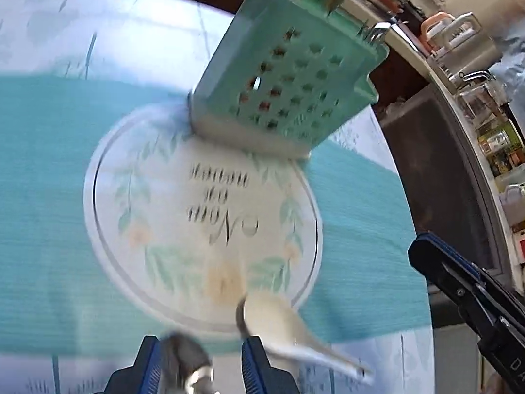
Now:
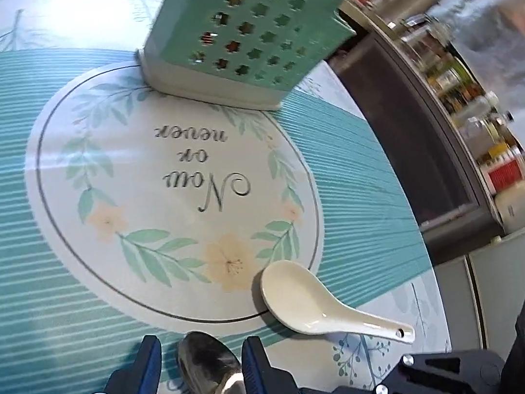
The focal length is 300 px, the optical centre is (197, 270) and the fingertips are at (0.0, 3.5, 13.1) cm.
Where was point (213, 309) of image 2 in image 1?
[202, 317]
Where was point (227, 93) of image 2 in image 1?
[258, 142]
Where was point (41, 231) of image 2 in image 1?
[89, 234]
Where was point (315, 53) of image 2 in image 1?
[339, 116]
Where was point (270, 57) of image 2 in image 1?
[296, 116]
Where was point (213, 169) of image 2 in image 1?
[230, 207]
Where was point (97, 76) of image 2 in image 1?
[152, 114]
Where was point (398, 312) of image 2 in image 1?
[376, 357]
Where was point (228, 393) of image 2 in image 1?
[197, 383]
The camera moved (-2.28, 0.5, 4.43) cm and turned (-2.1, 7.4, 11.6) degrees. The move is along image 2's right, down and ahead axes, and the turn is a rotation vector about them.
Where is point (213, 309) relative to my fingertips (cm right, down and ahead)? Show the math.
In image 1: (202, 317)
Lens distortion: small
Without the rotation = (202, 317) rotated by (2.1, -7.4, -11.6) degrees = (172, 308)
Parallax in x = 172 - 213 = -41 px
Pixels from centre = 172 - 197 = -25 px
Depth = (focal length * move right - pixels from centre * move ahead) / parallax = (300 * (-2.28) - (-25) * 4.43) / (-41) = (-684 - (-110.75)) / (-41) = -573.25 / (-41) = 14.0 cm
Right of the camera = (x - centre x) * depth / focal length = (213 - 197) * 14.0 / 300 = 0.7 cm
Down from the camera = (y - centre y) * depth / focal length = (309 - 270) * 14.0 / 300 = 1.8 cm
Offset = (right, down, depth) - fingertips = (0.7, 1.8, 14.0) - (0.0, 3.5, 13.1) = (0.7, -1.7, 0.9) cm
Would the fingertips close on that exact spot? maybe
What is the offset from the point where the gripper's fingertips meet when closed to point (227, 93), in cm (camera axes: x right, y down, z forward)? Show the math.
In image 1: (258, 142)
Lens distortion: significant, but it mostly cancels in the depth
Without the rotation = (258, 142) rotated by (2.1, -7.4, -11.6) degrees = (191, 125)
Parallax in x = 191 - 227 = -36 px
Pixels from centre = 191 - 197 = -6 px
Depth = (focal length * move right - pixels from centre * move ahead) / parallax = (300 * (-2.28) - (-6) * 4.43) / (-36) = (-684 - (-26.58)) / (-36) = -657.42 / (-36) = 18.3 cm
Right of the camera: about 2.1 cm
Down from the camera: about -12.5 cm
Offset = (right, down, depth) - fingertips = (2.1, -12.5, 18.3) - (0.0, 3.5, 13.1) = (2.1, -16.0, 5.2) cm
Would the fingertips close on that exact spot? no
